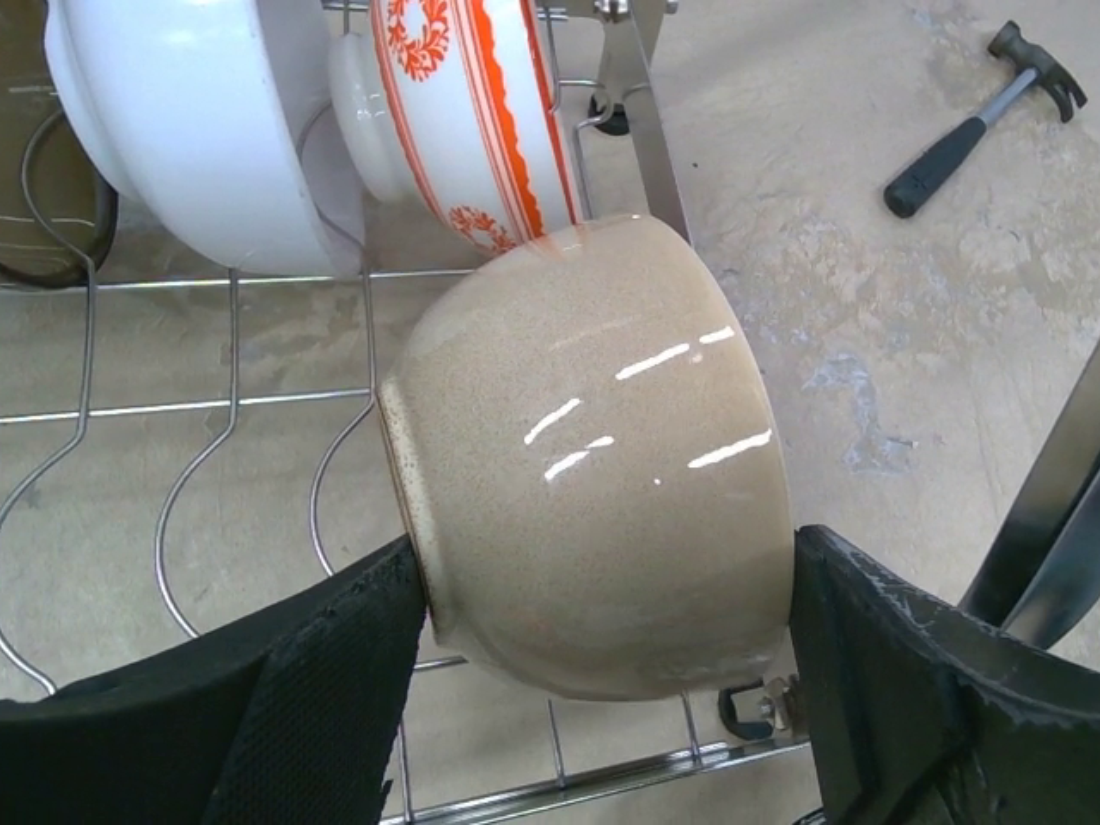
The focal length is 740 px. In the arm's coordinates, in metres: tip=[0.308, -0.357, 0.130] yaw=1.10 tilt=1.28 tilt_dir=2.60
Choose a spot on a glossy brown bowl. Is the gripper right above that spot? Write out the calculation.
Glossy brown bowl: at (581, 464)
Where the gripper would land: (620, 544)
Gap right in the picture ≈ -0.012 m
Gap up in the picture ≈ 0.005 m
Picture right, in the arm's axes = (cos(yaw), sin(yaw)) = (cos(1.10), sin(1.10)) = (0.454, 0.891)
Picture up, in the arm's axes = (-sin(yaw), cos(yaw)) = (-0.891, 0.454)
Move = gap right × picture right + gap up × picture up = -0.012 × (0.454, 0.891) + 0.005 × (-0.891, 0.454) = (-0.010, -0.008) m
Goal = tip + move = (0.308, -0.357) + (-0.010, -0.008) = (0.298, -0.365) m
Distance to move = √((-0.010)² + (-0.008)²) = 0.013 m
Lined up (within 0.02 m)? 0.013 < 0.02, so yes
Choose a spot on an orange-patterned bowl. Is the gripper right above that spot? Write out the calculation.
Orange-patterned bowl: at (461, 103)
Where the gripper would land: (620, 544)
Gap right in the picture ≈ -0.043 m
Gap up in the picture ≈ 0.106 m
Picture right, in the arm's axes = (cos(yaw), sin(yaw)) = (cos(1.10), sin(1.10)) = (0.454, 0.891)
Picture up, in the arm's axes = (-sin(yaw), cos(yaw)) = (-0.891, 0.454)
Move = gap right × picture right + gap up × picture up = -0.043 × (0.454, 0.891) + 0.106 × (-0.891, 0.454) = (-0.114, 0.010) m
Goal = tip + move = (0.308, -0.357) + (-0.114, 0.010) = (0.194, -0.347) m
Distance to move = √((-0.114)² + 0.010²) = 0.114 m
Lined up (within 0.02 m)? 0.114 ≥ 0.02, so no
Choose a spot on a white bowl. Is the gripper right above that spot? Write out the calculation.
White bowl: at (195, 121)
Where the gripper would land: (620, 544)
Gap right in the picture ≈ -0.099 m
Gap up in the picture ≈ 0.090 m
Picture right, in the arm's axes = (cos(yaw), sin(yaw)) = (cos(1.10), sin(1.10)) = (0.454, 0.891)
Picture up, in the arm's axes = (-sin(yaw), cos(yaw)) = (-0.891, 0.454)
Move = gap right × picture right + gap up × picture up = -0.099 × (0.454, 0.891) + 0.090 × (-0.891, 0.454) = (-0.125, -0.047) m
Goal = tip + move = (0.308, -0.357) + (-0.125, -0.047) = (0.183, -0.404) m
Distance to move = √((-0.125)² + (-0.047)²) = 0.134 m
Lined up (within 0.02 m)? 0.134 ≥ 0.02, so no
